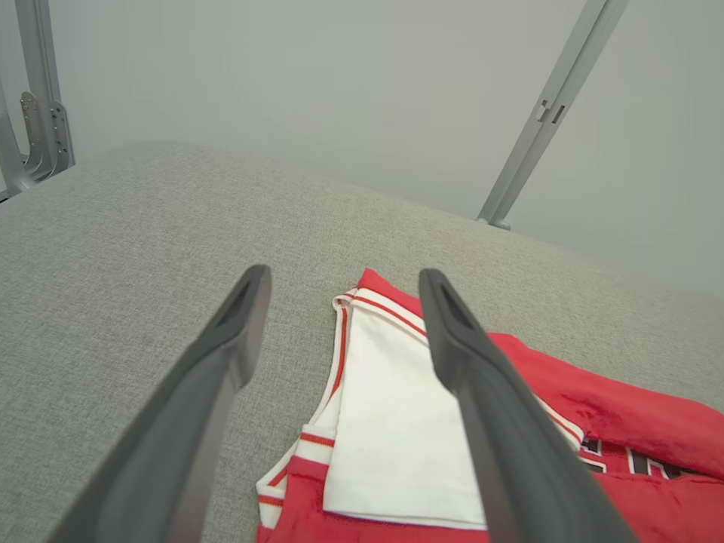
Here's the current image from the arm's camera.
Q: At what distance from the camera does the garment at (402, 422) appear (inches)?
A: Roughly 8.2in.
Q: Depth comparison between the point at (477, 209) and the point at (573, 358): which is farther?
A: That would be the point at (477, 209).
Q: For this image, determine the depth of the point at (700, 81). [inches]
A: Roughly 25.6in from the viewpoint.
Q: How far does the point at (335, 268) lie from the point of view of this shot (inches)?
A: It's about 12.3in away.
